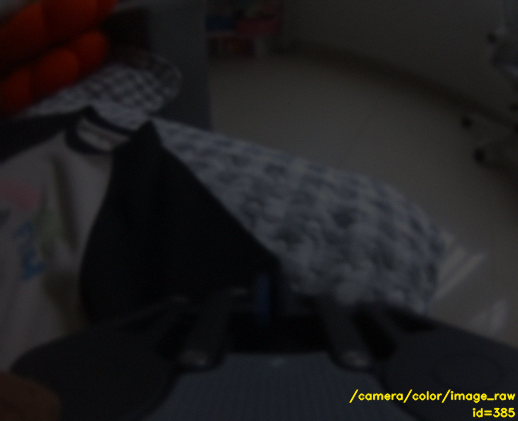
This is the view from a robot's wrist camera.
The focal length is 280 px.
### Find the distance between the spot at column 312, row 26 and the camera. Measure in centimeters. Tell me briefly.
156.9 centimetres from the camera.

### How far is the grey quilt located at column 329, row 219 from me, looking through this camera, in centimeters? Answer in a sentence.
It's 19.7 centimetres away.

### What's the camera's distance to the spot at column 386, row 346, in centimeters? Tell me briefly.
About 5.9 centimetres.

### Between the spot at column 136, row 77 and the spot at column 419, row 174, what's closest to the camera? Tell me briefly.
Should be the spot at column 136, row 77.

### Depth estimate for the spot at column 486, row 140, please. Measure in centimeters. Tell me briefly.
102.4 centimetres, roughly.

